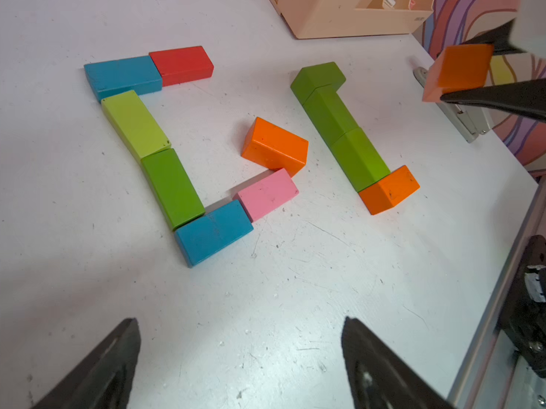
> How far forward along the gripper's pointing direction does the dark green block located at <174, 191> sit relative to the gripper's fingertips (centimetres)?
11.7 cm
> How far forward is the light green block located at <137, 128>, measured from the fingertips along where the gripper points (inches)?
5.8 in
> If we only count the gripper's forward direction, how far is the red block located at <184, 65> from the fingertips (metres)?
0.217 m
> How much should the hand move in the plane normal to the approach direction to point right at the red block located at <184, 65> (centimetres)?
left by 5.5 cm; up by 8.3 cm
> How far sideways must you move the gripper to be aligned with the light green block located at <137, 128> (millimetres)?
left by 85 mm
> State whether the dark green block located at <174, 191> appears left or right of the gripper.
left
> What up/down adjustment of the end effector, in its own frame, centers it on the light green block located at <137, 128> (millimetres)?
up by 39 mm
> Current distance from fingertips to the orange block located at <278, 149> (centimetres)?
17.0 cm
